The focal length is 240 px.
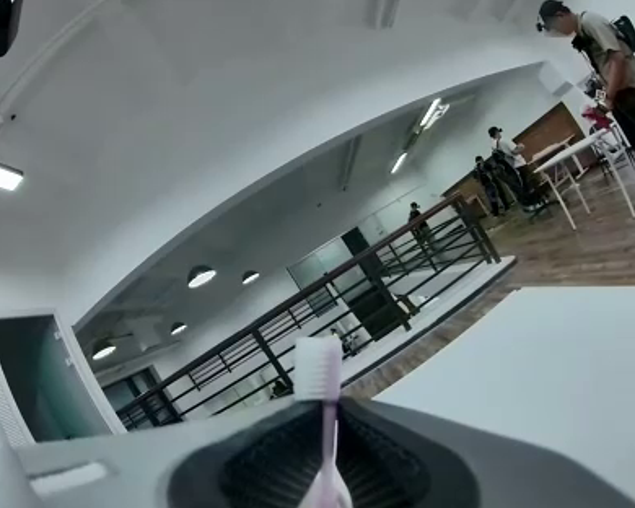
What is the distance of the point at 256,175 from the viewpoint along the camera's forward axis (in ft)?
7.82

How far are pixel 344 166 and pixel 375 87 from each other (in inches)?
147.35

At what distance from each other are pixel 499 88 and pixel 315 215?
536.4 cm

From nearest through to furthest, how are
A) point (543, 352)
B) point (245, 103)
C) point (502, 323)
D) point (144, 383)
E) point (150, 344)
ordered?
1. point (543, 352)
2. point (502, 323)
3. point (245, 103)
4. point (150, 344)
5. point (144, 383)

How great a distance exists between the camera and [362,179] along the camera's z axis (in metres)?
6.80

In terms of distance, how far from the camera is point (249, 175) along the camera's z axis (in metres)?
2.38

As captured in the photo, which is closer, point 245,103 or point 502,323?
point 502,323

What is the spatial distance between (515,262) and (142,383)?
9.02 metres

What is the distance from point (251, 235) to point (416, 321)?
5.34m

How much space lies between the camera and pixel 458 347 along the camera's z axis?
1.002ft

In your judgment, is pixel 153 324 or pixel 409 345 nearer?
pixel 409 345

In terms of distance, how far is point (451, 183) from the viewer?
639.7cm

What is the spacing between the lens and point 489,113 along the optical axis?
4.46m

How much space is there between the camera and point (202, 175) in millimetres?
2383

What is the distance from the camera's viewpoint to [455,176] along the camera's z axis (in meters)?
6.33

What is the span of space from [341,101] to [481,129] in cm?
461.3

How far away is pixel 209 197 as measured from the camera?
2.36 meters

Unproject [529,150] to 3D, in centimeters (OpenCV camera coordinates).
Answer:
(446.0, -230.0, 401.2)

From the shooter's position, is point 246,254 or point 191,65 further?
point 246,254

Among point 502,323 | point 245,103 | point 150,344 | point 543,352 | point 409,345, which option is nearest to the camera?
point 543,352

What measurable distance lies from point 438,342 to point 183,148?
10.328 feet

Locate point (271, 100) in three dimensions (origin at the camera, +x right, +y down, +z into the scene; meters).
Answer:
(-0.517, -1.685, 2.466)

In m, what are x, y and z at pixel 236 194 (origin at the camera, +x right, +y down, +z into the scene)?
(-0.803, -0.596, 2.384)
